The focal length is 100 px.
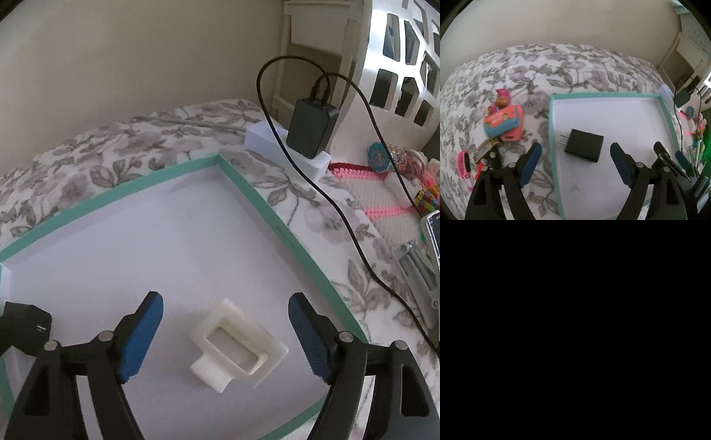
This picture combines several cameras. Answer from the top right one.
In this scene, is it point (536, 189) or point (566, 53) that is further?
point (566, 53)

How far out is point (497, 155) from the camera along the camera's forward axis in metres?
0.131

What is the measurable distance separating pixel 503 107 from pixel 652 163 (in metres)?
0.332

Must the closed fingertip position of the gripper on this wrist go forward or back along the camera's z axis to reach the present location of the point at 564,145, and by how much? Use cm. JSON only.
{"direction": "forward", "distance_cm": 3.8}

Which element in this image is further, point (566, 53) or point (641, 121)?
point (566, 53)

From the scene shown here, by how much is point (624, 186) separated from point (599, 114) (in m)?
0.151

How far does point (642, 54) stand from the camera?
1.227 ft

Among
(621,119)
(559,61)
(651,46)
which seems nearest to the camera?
(621,119)

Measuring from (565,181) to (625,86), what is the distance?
0.872ft

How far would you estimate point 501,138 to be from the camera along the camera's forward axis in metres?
0.144

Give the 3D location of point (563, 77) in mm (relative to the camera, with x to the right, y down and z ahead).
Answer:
(-29, -93, 235)

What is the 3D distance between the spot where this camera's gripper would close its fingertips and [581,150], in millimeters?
19

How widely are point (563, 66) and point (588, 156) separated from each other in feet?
0.763

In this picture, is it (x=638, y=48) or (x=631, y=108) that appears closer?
(x=631, y=108)

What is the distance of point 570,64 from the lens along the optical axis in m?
0.268

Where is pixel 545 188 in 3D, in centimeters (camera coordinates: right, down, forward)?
(-4.7, 11.7, 13.5)

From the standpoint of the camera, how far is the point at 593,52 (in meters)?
0.315

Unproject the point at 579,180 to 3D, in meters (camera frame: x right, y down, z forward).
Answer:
(0.008, 0.104, 0.144)

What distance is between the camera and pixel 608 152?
6.70 inches

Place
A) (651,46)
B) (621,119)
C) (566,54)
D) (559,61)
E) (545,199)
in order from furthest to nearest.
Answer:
1. (651,46)
2. (566,54)
3. (559,61)
4. (621,119)
5. (545,199)

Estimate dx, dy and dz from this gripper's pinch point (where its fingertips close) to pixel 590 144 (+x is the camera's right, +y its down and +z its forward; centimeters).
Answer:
(2.2, 0.5, 1.5)

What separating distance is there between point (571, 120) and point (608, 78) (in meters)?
0.158

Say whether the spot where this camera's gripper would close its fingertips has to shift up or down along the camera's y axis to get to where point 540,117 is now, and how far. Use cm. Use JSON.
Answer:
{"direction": "up", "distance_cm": 3.2}

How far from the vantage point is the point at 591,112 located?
0.202 meters

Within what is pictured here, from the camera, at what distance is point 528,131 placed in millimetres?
175

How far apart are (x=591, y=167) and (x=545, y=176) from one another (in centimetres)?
7.7

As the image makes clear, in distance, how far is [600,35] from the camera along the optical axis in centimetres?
32.6
